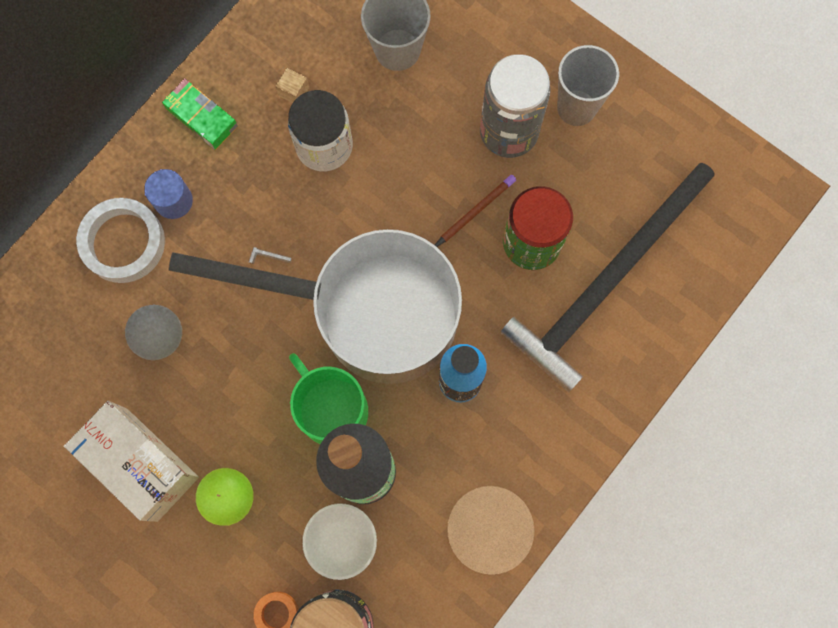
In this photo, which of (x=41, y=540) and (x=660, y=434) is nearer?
(x=41, y=540)

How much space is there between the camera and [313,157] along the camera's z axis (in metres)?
1.26

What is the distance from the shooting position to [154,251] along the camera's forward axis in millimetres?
1262

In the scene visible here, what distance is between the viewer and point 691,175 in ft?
4.20

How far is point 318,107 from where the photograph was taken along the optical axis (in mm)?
1224

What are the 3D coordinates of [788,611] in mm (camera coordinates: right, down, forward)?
(663, 534, 1836)

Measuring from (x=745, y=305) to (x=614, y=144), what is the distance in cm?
77.1

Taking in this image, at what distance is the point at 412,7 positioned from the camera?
129.2cm

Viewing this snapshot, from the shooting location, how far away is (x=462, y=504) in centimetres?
121.3

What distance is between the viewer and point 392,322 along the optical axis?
126.1cm

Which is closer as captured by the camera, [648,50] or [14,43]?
[14,43]

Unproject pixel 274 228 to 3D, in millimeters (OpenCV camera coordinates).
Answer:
(-182, -108, 1293)

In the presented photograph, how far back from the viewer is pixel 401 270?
1.27m

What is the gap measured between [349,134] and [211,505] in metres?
0.48

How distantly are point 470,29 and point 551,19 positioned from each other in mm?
107

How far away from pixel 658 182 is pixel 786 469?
833mm

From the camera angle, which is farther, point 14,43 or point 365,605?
point 365,605
